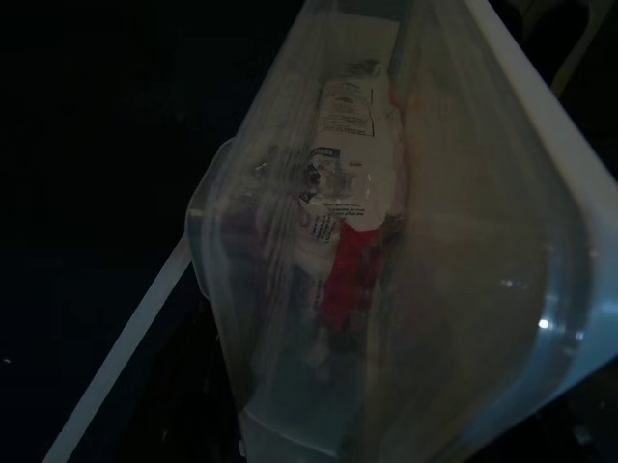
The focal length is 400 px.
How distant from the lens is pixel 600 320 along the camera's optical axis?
8.6 cm

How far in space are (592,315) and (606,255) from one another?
0.048 ft

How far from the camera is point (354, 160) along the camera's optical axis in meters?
0.174

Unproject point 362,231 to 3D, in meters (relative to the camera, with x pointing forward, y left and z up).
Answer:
(0.152, -0.021, 0.000)

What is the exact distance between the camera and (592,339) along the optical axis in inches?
3.37

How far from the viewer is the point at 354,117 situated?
7.65 inches

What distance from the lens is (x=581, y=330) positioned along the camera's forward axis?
8.7cm

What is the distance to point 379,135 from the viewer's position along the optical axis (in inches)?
7.60

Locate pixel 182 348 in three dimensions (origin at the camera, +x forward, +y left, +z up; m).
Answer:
(0.068, 0.022, -0.020)

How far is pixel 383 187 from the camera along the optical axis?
0.564ft

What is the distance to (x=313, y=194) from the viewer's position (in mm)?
155

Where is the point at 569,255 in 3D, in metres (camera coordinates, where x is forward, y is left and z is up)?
(0.093, -0.063, -0.006)

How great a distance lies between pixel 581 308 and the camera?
0.288 feet
